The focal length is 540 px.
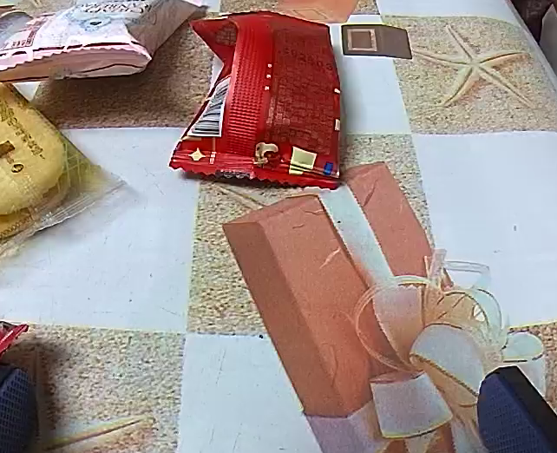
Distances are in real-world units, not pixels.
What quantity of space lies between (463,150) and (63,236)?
0.116 metres

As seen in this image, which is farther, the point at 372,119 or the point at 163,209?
the point at 372,119

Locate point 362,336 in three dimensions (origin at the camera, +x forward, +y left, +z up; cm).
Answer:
(12.0, -1.9, -2.5)

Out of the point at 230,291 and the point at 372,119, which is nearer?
the point at 230,291

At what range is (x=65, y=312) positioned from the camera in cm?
11.9

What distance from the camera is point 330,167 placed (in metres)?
0.140

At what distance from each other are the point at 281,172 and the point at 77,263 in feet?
0.189

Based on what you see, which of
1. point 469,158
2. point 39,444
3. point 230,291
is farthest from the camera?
point 469,158

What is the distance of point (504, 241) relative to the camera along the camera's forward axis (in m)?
0.135

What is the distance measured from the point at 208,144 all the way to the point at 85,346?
6.1cm

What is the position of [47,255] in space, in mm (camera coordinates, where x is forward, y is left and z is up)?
(127, 59, -8)

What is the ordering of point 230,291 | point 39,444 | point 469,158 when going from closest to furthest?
point 39,444, point 230,291, point 469,158

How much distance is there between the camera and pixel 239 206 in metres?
0.139

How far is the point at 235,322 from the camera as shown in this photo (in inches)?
4.74

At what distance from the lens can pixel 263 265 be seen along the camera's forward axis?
0.424 feet

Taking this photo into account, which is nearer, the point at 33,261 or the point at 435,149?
the point at 33,261

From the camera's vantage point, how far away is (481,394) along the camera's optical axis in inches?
4.09

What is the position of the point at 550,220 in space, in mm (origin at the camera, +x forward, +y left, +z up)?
(138, -77, 1)

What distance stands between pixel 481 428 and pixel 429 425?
0.011 metres

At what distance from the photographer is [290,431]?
0.106 meters

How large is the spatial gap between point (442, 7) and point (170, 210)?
0.141 meters

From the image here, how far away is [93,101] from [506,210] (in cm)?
12.8

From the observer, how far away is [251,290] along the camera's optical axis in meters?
0.125
